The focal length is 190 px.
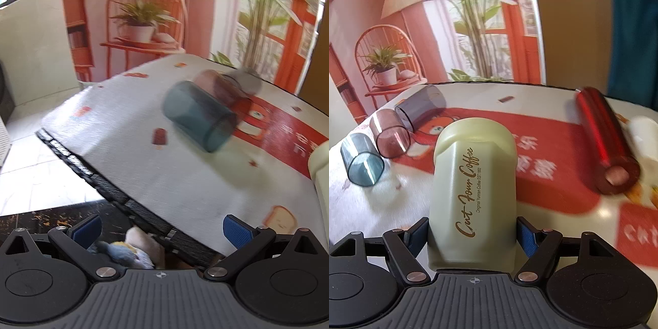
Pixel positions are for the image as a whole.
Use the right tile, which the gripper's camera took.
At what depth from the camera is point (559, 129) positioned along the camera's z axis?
284 mm

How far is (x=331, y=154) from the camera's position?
0.362 meters

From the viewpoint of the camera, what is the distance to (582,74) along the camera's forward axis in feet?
1.439

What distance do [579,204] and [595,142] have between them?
0.073m

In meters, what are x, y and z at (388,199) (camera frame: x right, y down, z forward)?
(-0.145, 0.047, 0.229)

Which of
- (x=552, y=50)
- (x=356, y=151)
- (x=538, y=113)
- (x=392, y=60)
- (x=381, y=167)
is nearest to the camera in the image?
(x=356, y=151)

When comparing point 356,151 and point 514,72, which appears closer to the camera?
point 356,151

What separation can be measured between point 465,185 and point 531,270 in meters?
0.070

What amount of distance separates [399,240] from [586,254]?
8.5cm

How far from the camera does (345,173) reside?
28.9 cm

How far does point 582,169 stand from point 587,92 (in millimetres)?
137

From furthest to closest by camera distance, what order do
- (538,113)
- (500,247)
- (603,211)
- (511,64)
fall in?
(511,64), (538,113), (603,211), (500,247)

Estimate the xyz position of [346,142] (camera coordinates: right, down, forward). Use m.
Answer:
(-0.248, -0.044, 0.248)

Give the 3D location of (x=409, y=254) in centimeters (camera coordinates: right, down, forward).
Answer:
(-3.4, 3.7, 6.6)

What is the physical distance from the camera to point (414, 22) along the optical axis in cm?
52.0

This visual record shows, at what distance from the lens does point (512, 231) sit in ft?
0.383

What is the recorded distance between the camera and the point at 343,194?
24.9cm

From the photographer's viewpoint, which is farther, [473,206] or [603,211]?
[603,211]

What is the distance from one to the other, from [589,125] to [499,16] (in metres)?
0.506

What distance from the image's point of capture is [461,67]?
0.651m

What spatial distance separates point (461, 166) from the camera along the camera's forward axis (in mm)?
123

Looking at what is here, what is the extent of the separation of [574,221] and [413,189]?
20.3 cm

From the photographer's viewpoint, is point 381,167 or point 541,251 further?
point 381,167
